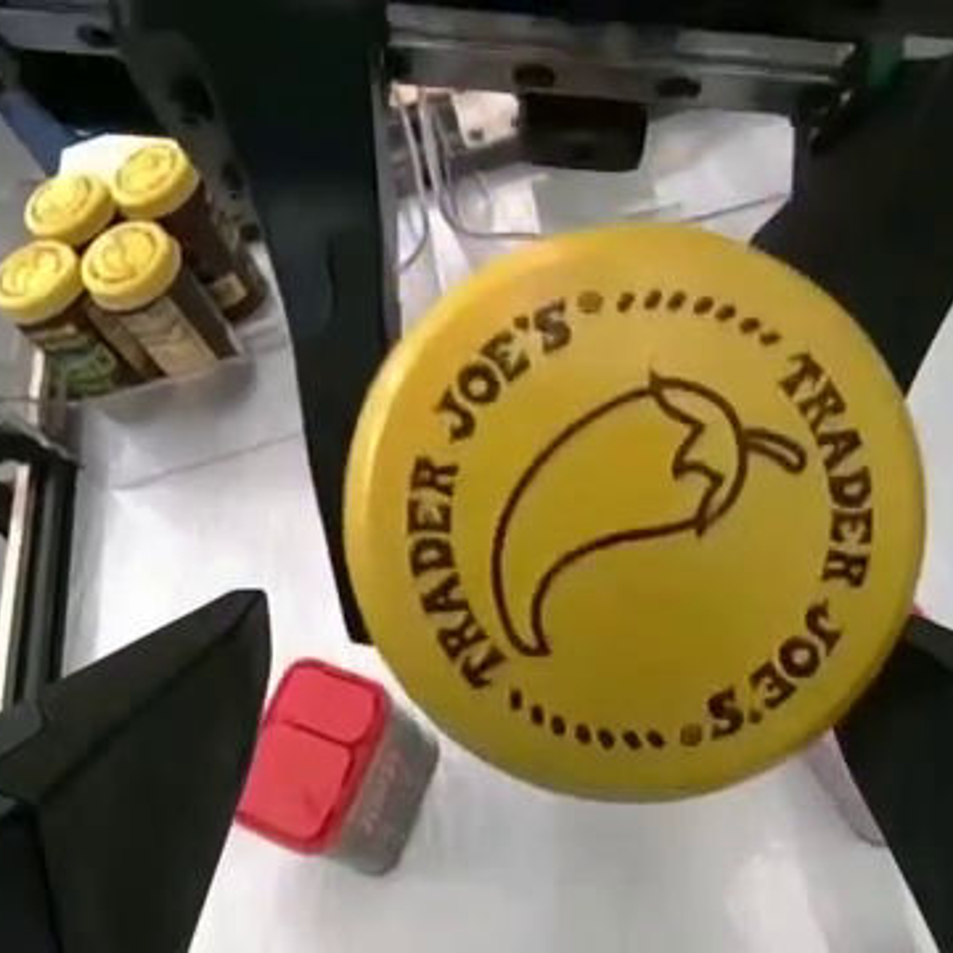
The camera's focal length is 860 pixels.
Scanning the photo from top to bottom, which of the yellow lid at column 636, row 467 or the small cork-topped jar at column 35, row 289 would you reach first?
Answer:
The small cork-topped jar
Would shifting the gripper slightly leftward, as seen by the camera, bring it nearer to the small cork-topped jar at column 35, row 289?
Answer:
Yes
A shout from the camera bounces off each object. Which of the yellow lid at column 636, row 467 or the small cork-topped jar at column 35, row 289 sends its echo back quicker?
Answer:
The yellow lid
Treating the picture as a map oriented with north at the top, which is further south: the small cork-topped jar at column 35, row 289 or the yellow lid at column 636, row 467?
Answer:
The yellow lid
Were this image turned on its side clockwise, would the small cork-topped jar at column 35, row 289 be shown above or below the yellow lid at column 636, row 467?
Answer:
Above
